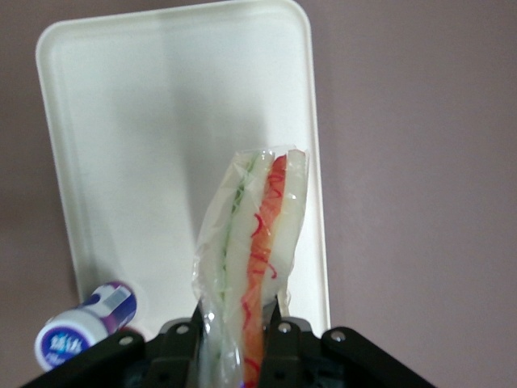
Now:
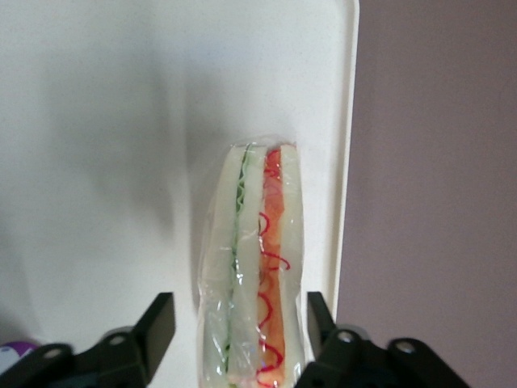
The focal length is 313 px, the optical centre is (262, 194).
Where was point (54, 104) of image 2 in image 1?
[120, 120]
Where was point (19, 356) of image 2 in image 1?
[114, 289]
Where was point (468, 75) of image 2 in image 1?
[400, 57]
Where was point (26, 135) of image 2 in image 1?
[104, 142]
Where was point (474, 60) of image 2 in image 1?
[403, 46]
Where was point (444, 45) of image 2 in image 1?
[378, 39]
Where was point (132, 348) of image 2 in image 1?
on the gripper
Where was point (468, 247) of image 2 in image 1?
[423, 185]
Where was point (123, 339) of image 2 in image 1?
on the gripper
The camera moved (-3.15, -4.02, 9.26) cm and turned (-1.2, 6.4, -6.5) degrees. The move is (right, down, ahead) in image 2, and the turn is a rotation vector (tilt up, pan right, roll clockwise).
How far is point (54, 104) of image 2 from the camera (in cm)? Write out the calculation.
Same point in image 1: (120, 120)
Lens distortion: small
Without the rotation = (120, 120) rotated by (1.2, -6.4, 6.5) degrees = (85, 90)
Disparity in x = 85 − 54 = 31 px
Pixels from centre = 85 − 262 = -177 px
Depth = (focal length × move right − pixels from centre × move ahead) / disparity = (313 × (-3.15) − (-177) × 9.26) / 31 = (-985.95 − (-1639.02)) / 31 = 653.07 / 31 = 21.1 cm
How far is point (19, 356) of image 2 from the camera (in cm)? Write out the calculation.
Same point in image 1: (114, 289)
Lens distortion: small
Without the rotation = (114, 289) rotated by (1.2, -6.4, 6.5) degrees = (59, 267)
Disparity in y = 267 − 356 = -89 px
Pixels from centre = 267 − 194 = 73 px
Depth = (focal length × move down − pixels from centre × move ahead) / disparity = (313 × (-4.02) − 73 × 9.26) / (-89) = (-1258.26 − 675.98) / (-89) = -1934.24 / (-89) = 21.7 cm
